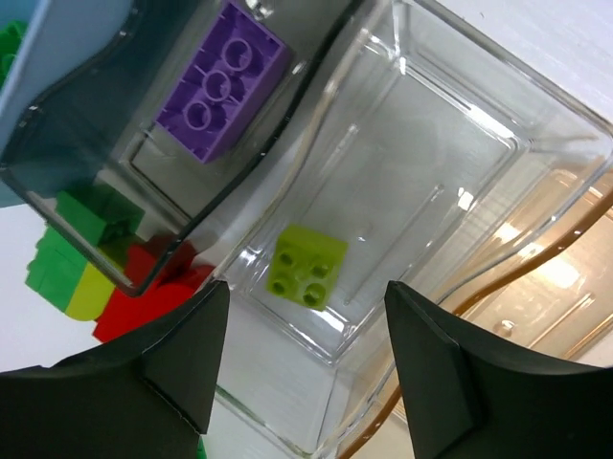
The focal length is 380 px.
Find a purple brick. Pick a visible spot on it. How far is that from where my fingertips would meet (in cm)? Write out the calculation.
Where the fingertips would meet: at (306, 288), depth ≈ 14.9 cm
Purple brick: at (222, 92), depth ≈ 16.8 cm
Ahead = object depth − fingertip depth = 16.8 − 14.9 = 1.9 cm
Right of the fingertips ≈ -3.8 cm
Down from the fingertips ≈ -8.5 cm
Distance = √(ahead² + right² + down²) = √(1.9² + (-3.8)² + (-8.5)²) = 9.5 cm
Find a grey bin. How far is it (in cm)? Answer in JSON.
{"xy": [105, 192], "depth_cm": 20.6}
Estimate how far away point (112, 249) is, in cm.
19.4
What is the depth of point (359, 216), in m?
0.188
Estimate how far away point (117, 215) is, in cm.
19.8
